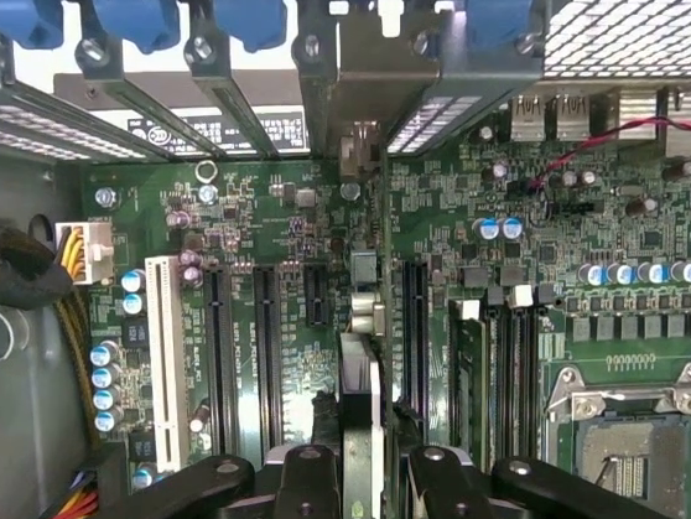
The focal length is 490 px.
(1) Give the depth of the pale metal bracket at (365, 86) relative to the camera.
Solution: 3.9in
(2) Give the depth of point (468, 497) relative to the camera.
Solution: 3.4in
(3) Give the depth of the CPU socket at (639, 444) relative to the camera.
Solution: 8.4in
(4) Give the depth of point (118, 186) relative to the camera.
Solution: 7.8in
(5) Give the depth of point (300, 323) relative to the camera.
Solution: 8.1in
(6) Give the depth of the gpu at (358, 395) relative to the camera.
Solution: 5.1in
